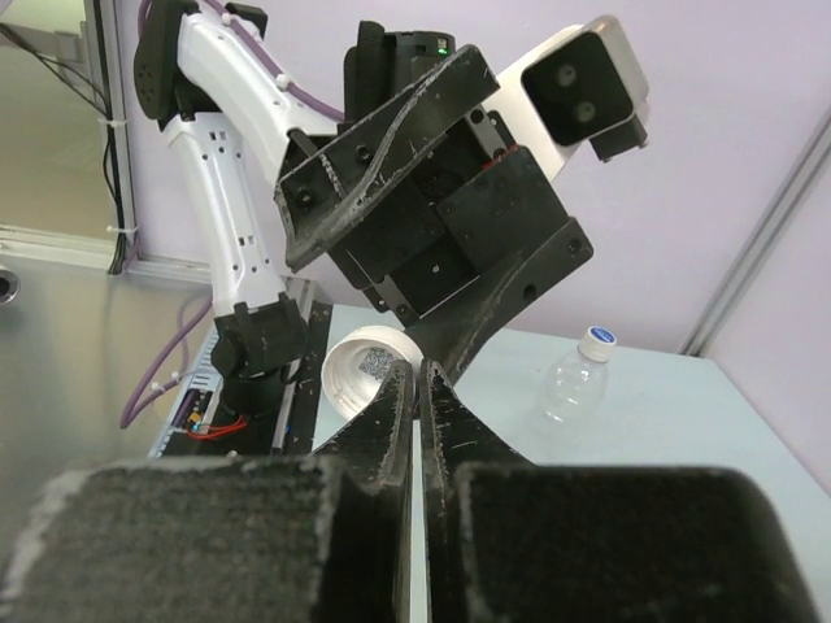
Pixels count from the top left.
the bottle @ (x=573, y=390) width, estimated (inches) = 2.1
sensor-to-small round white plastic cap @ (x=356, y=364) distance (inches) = 6.3
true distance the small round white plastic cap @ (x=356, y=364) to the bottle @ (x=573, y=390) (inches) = 16.2
